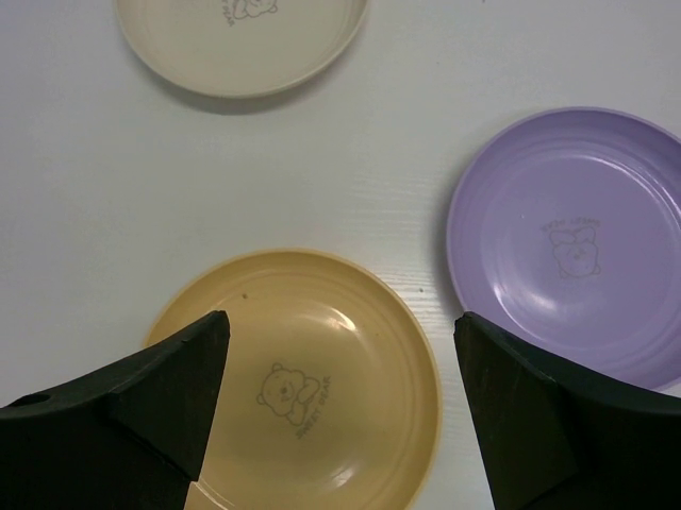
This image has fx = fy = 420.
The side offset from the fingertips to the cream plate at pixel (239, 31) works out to 8.1 cm to the left.
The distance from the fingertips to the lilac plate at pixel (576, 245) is 22.4 cm.
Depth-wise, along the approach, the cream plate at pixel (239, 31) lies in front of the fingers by 27.6 cm.
